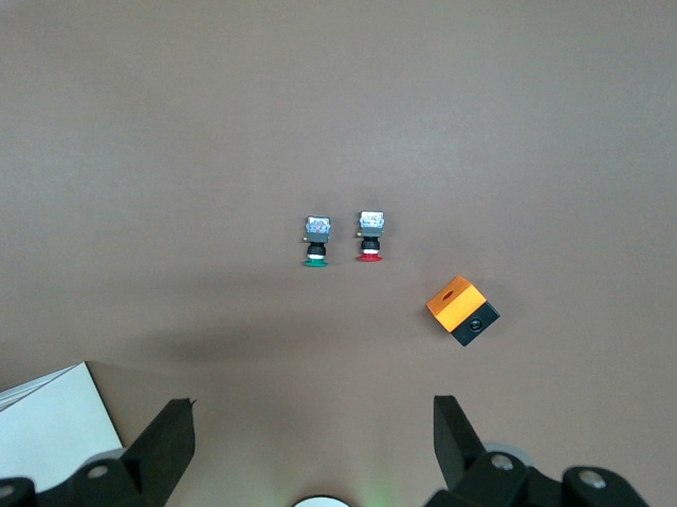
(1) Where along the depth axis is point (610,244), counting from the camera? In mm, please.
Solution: approximately 652 millimeters
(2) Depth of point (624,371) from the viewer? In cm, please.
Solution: approximately 68.2 centimeters
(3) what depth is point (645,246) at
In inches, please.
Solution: approximately 25.6 inches
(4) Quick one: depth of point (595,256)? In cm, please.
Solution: approximately 65.5 centimeters
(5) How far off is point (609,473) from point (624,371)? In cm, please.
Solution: approximately 72.9 centimeters
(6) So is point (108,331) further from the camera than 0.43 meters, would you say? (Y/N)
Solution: Y
